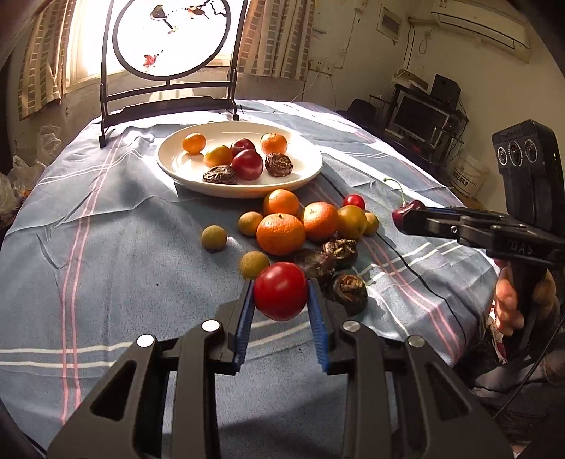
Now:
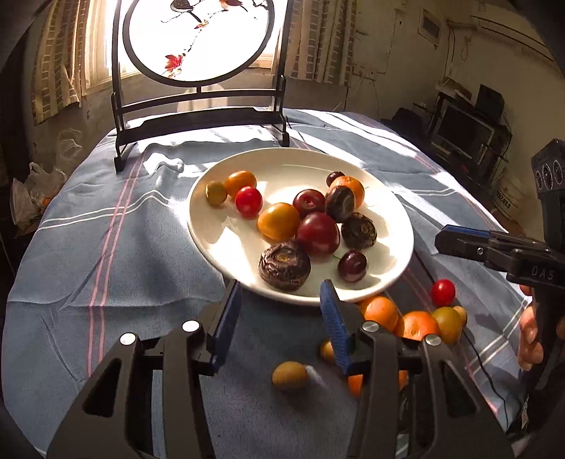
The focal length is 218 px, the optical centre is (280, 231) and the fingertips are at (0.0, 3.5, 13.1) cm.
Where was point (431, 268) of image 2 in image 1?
[343, 190]
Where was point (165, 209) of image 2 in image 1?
[140, 160]
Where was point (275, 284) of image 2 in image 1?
[210, 181]
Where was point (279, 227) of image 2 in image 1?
[217, 159]
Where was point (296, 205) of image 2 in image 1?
[232, 148]
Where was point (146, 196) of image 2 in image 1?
[126, 153]
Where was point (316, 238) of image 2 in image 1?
[244, 164]
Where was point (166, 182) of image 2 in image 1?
[141, 147]
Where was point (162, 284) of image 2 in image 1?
[135, 195]
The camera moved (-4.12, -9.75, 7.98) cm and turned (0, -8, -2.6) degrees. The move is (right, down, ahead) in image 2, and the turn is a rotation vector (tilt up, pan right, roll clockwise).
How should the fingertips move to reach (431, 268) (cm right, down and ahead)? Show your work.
Same point in image 1: (343, 190)
Lens distortion: too large to triangulate
Depth by eye ≈ 21.2 cm
Right of the camera ≈ 18.1 cm
Down from the camera ≈ 4.3 cm
Offset = (right, down, depth) − fingertips = (18.1, 4.3, 21.2) − (0.0, 3.5, 13.1) = (18.1, 0.8, 8.1) cm
Between the fingers? no
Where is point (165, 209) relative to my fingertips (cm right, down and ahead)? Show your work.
Same point in image 1: (140, 160)
Lens distortion: too large to triangulate
Depth by eye ≈ 23.2 cm
Right of the camera ≈ -13.7 cm
Down from the camera ≈ -2.7 cm
Offset = (right, down, depth) − fingertips = (-13.7, -2.7, 23.2) − (0.0, 3.5, 13.1) = (-13.7, -6.2, 10.1) cm
Between the fingers? no
